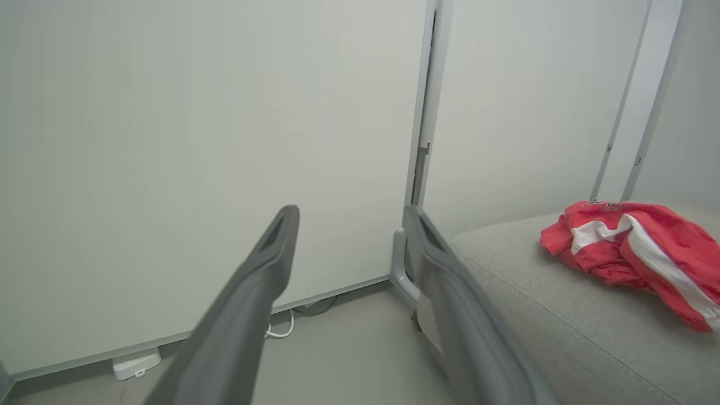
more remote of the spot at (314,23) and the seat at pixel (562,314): the spot at (314,23)
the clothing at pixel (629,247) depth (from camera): 37 centimeters
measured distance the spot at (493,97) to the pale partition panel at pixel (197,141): 82 centimeters
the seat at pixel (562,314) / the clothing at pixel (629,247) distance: 13 centimeters
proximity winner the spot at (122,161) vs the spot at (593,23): the spot at (122,161)
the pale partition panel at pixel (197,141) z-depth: 53 centimeters
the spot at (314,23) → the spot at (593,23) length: 103 centimeters
